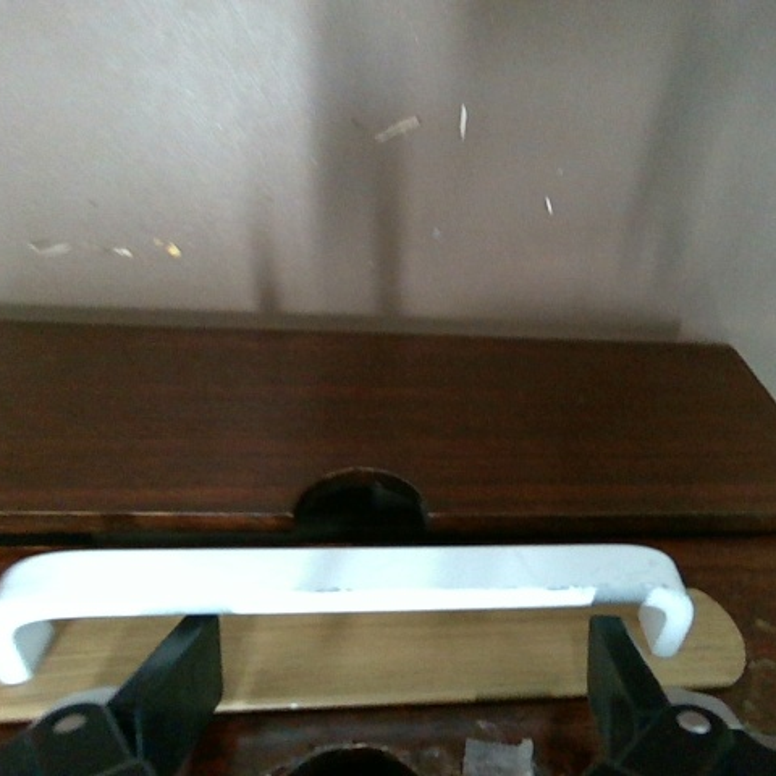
| the handle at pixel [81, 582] offset left or right of the gripper | 7 centimeters to the left. |
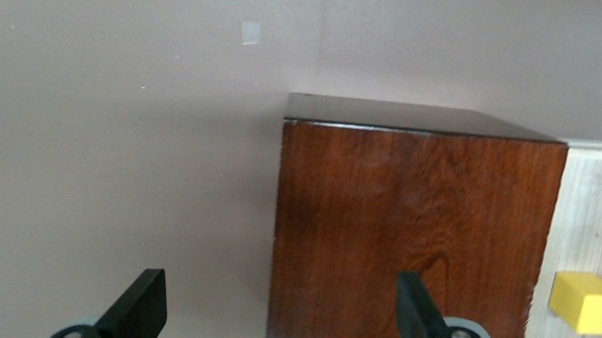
| the block at pixel [583, 300] offset left or right of the gripper | 32 centimeters to the right. |
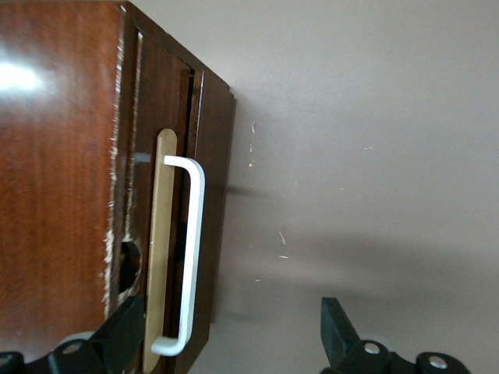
| the white loop handle offset left or right of the gripper | 6 centimeters to the left. |
